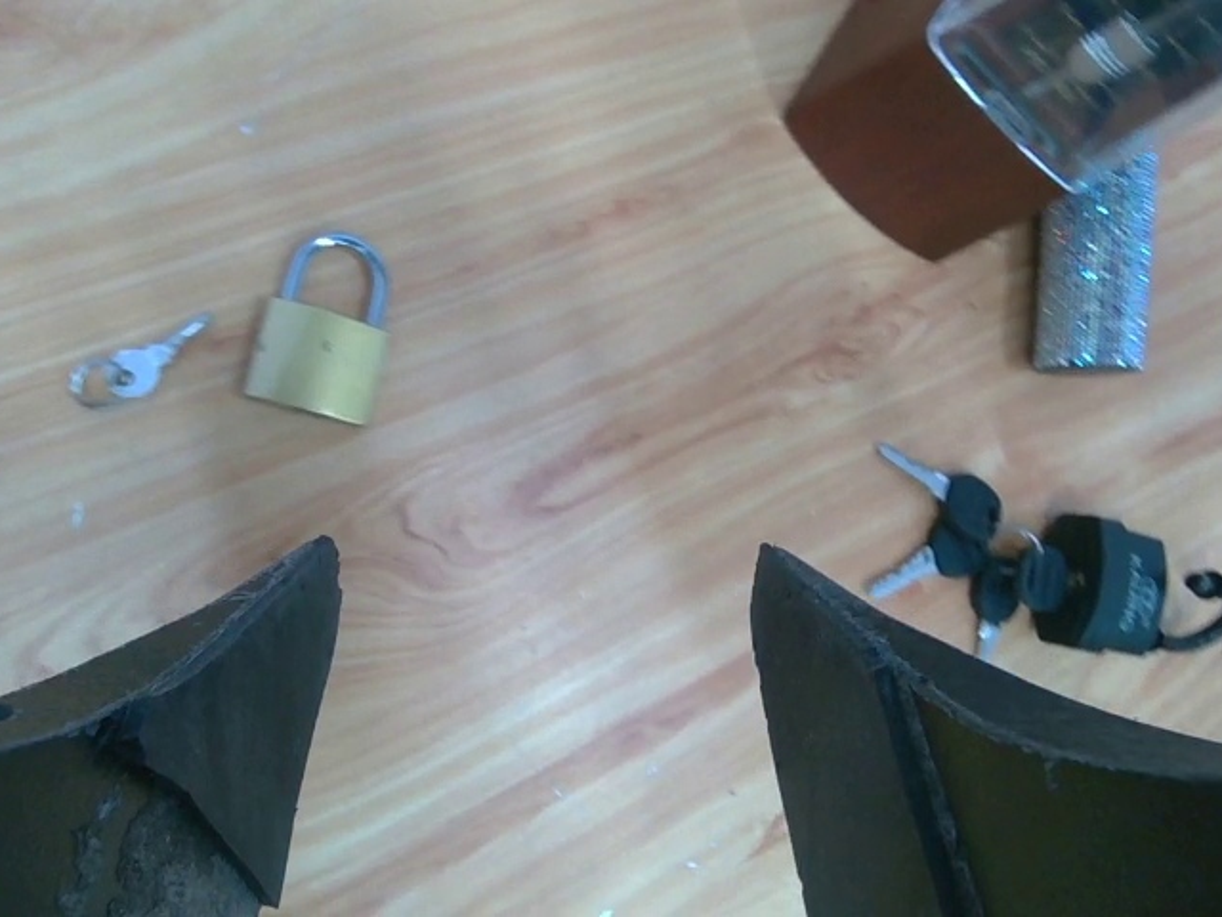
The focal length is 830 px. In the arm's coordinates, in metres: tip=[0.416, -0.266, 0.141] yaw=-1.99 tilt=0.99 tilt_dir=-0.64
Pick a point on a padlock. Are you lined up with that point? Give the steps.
Padlock: at (321, 348)
Where the gripper would land if lowered vertically: (423, 541)
Error right in the image ≈ -0.035 m
Error up in the image ≈ 0.058 m
Image right, in the arm's axes = (cos(yaw), sin(yaw)) = (cos(-1.99), sin(-1.99)) = (-0.407, -0.913)
Image up, in the arm's axes = (-sin(yaw), cos(yaw)) = (0.913, -0.407)
Move = error right × image right + error up × image up = -0.035 × (-0.407, -0.913) + 0.058 × (0.913, -0.407) = (0.067, 0.008) m
Goal = tip + move = (0.416, -0.266) + (0.067, 0.008) = (0.483, -0.258) m
Distance to move = √(0.067² + 0.008²) = 0.067 m
Lined up (within 0.02 m)? 0.067 ≥ 0.02, so no
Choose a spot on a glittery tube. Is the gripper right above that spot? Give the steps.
Glittery tube: at (1093, 323)
Where the gripper would land if lowered vertically: (423, 541)
Error right in the image ≈ 0.264 m
Error up in the image ≈ 0.088 m
Image right, in the arm's axes = (cos(yaw), sin(yaw)) = (cos(-1.99), sin(-1.99)) = (-0.407, -0.913)
Image up, in the arm's axes = (-sin(yaw), cos(yaw)) = (0.913, -0.407)
Move = error right × image right + error up × image up = 0.264 × (-0.407, -0.913) + 0.088 × (0.913, -0.407) = (-0.027, -0.277) m
Goal = tip + move = (0.416, -0.266) + (-0.027, -0.277) = (0.389, -0.543) m
Distance to move = √((-0.027)² + (-0.277)²) = 0.278 m
Lined up (within 0.02 m)? 0.278 ≥ 0.02, so no
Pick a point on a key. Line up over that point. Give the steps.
Key: at (974, 507)
Where the gripper would land if lowered vertically: (423, 541)
Error right in the image ≈ 0.225 m
Error up in the image ≈ 0.014 m
Image right, in the arm's axes = (cos(yaw), sin(yaw)) = (cos(-1.99), sin(-1.99)) = (-0.407, -0.913)
Image up, in the arm's axes = (-sin(yaw), cos(yaw)) = (0.913, -0.407)
Move = error right × image right + error up × image up = 0.225 × (-0.407, -0.913) + 0.014 × (0.913, -0.407) = (-0.079, -0.211) m
Goal = tip + move = (0.416, -0.266) + (-0.079, -0.211) = (0.337, -0.477) m
Distance to move = √((-0.079)² + (-0.211)²) = 0.225 m
Lined up already (within 0.02 m)? 0.225 ≥ 0.02, so no
